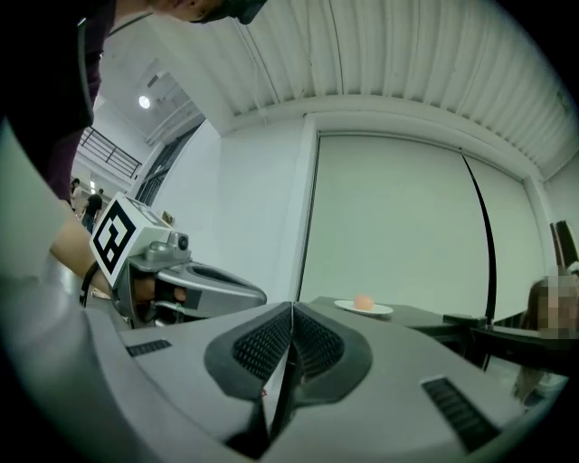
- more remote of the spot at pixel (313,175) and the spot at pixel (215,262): the spot at pixel (313,175)
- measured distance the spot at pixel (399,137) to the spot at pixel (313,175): 1133 mm
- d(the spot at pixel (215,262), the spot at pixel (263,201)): 594 mm
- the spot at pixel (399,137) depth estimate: 1077 mm
